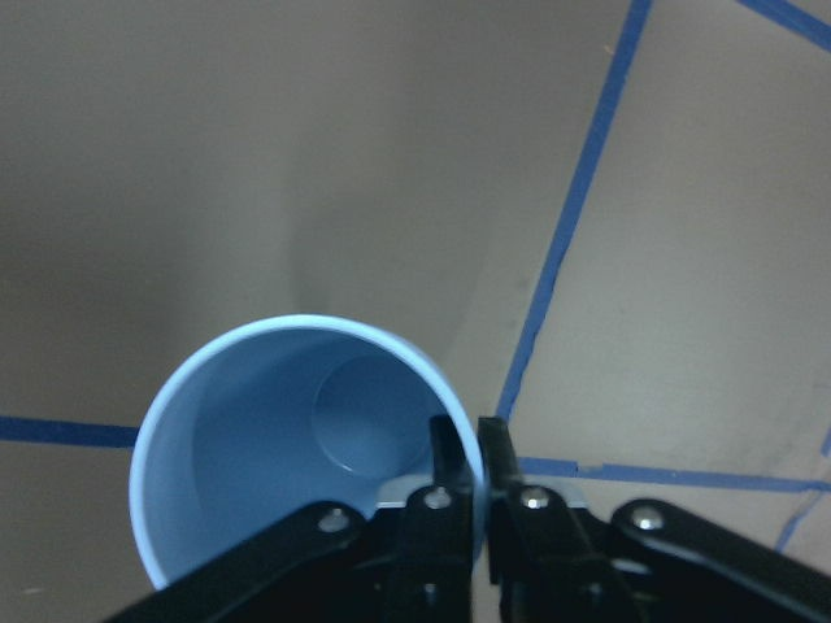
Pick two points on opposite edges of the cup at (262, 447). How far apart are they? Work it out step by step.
Actual size ≈ 8.0 cm
Edges: (131, 462), (469, 424)
Apparent size = √((469 − 131)² + (462 − 424)²) = 340 px
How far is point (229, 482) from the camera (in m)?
0.176
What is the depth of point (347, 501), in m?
0.218
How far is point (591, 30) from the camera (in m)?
0.245
